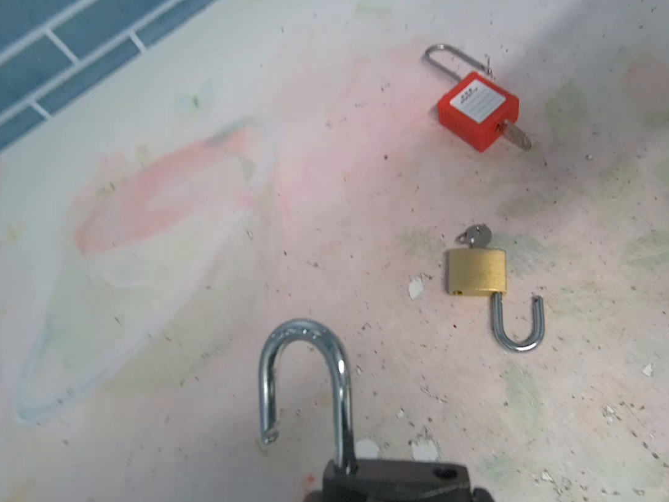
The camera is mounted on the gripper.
**Question:** What's the range from the camera to the black padlock at (395, 486) (centimeters)?
**Answer:** 8.3 cm, roughly.

**Question:** What's the range from the camera to the spot at pixel (165, 247) (centimeters)?
**Answer:** 35.2 cm, roughly.

**Question:** Give the 3D distance separating the black padlock at (395, 486) and the spot at pixel (165, 247). [centimeters]
**Answer:** Roughly 30.8 cm.

**Question:** Guess how far the spot at pixel (543, 291) is from the lens. [centimeters]
**Answer:** Depth: 23.6 cm.

